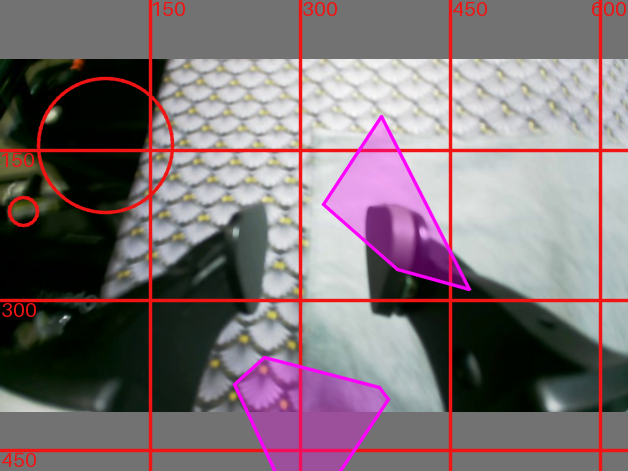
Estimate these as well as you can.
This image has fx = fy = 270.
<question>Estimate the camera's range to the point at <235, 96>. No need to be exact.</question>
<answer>about 0.28 m</answer>
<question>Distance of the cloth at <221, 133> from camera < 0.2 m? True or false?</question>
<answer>false</answer>
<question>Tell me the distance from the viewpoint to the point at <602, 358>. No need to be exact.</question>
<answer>about 0.05 m</answer>
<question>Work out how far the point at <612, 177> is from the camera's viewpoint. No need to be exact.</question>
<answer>about 0.22 m</answer>
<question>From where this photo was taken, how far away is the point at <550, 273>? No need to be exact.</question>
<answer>about 0.20 m</answer>
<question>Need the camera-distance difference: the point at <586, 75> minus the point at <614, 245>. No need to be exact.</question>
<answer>about 0.04 m</answer>
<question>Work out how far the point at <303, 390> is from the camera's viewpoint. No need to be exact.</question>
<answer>about 0.20 m</answer>
